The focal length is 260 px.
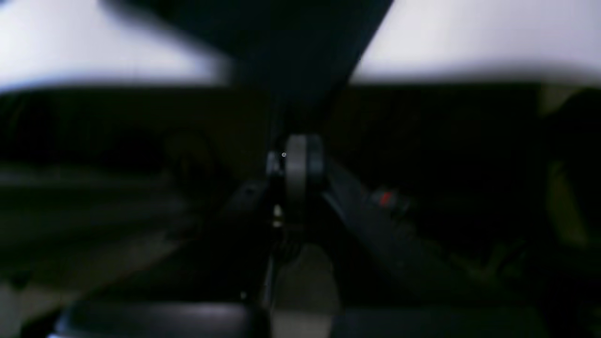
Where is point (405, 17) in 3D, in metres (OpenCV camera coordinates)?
(0.057, -0.083, 0.140)

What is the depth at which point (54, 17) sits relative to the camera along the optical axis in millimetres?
162

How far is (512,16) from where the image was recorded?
5.26 inches

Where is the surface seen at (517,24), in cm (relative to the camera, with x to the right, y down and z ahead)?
(11.4, -7.7, 13.4)

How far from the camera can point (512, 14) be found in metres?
0.134

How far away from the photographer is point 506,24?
0.441ft

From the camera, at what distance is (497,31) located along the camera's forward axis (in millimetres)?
135

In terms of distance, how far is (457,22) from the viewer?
0.137 meters

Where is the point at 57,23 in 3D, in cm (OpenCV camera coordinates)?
(-15.7, -9.4, 16.2)

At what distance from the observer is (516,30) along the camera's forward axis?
134mm

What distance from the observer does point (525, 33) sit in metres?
0.134

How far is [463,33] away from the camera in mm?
137
